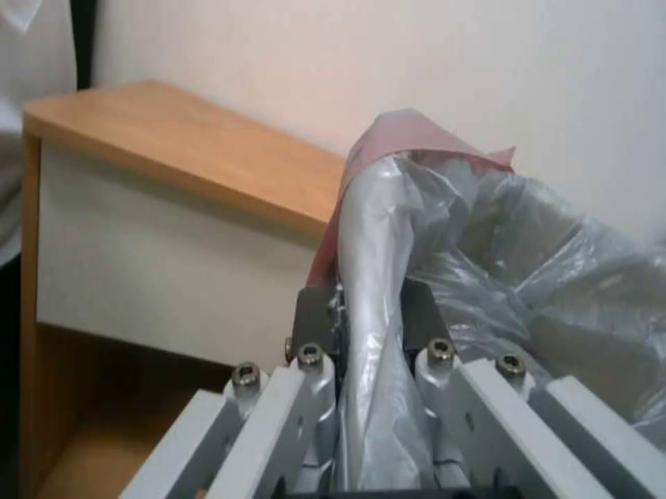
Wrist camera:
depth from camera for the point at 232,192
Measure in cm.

33.0cm

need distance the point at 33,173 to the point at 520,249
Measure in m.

0.390m

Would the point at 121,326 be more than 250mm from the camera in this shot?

yes

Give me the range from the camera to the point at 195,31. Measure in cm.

54.9cm

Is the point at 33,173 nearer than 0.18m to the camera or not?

no

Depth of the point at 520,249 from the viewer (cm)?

16.6cm

